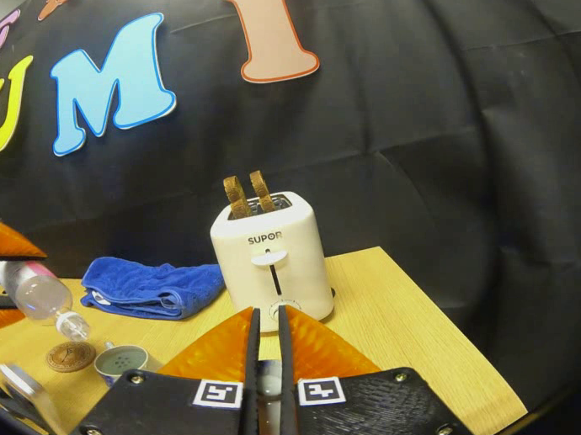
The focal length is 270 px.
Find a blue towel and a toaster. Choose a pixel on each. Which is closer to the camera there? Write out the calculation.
Blue towel: pixel (165, 293), depth ≈ 37.4 cm
Toaster: pixel (266, 242), depth ≈ 26.8 cm
Comparison: 26.8 < 37.4
Closer: toaster
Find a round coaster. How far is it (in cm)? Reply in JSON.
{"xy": [71, 356], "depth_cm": 22.1}
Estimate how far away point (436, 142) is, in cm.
44.2
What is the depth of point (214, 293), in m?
0.414
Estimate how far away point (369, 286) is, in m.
0.356
